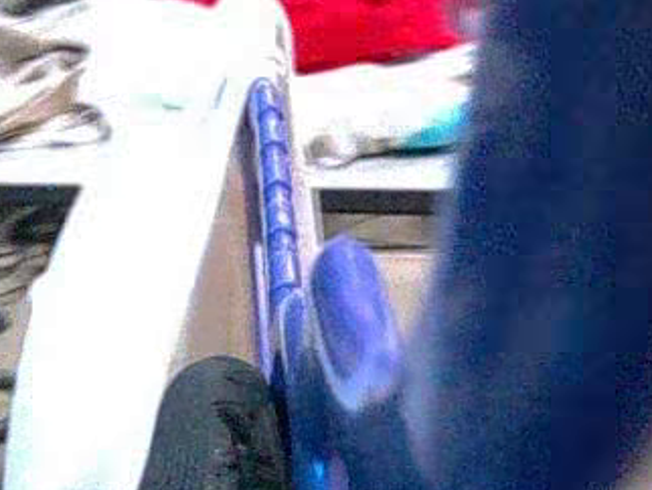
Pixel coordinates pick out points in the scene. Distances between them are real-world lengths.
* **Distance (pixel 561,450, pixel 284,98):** 10 cm
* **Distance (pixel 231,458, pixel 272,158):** 7 cm
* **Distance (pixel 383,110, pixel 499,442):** 55 cm
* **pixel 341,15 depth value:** 70 cm
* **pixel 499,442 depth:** 7 cm
